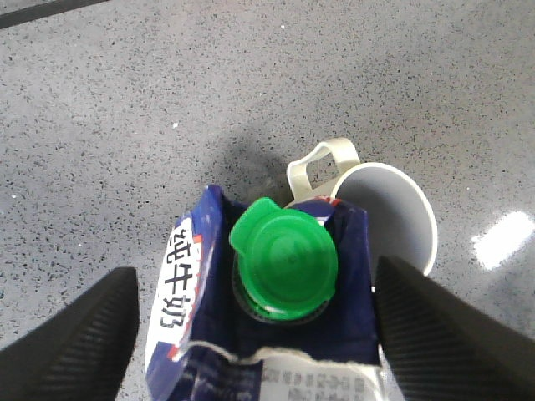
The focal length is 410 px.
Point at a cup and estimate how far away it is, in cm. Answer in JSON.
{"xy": [393, 217], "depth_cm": 29.3}
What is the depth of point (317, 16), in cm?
40.5
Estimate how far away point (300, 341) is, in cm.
9.5
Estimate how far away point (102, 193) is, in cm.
30.3
